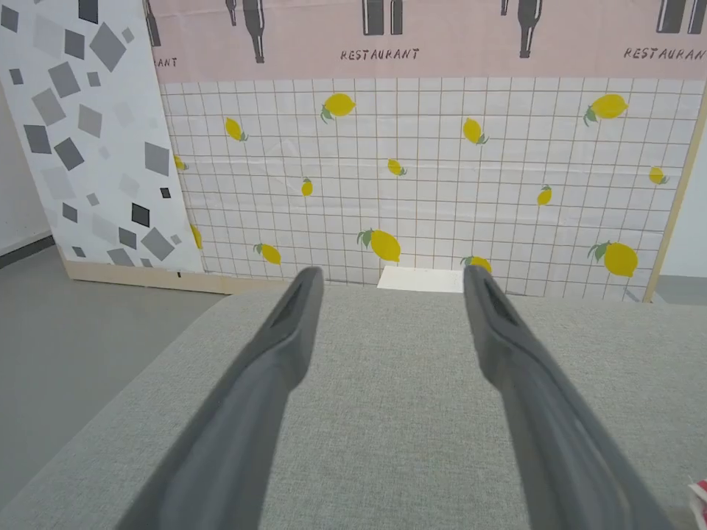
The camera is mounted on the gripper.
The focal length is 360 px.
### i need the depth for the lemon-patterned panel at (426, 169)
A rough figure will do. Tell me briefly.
Looks like 86 cm.

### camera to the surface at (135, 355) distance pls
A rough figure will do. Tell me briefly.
97 cm, roughly.

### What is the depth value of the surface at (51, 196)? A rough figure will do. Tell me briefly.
The depth is 117 cm.

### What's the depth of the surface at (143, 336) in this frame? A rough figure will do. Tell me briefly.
The depth is 104 cm.

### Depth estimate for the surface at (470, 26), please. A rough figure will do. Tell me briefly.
About 71 cm from the camera.

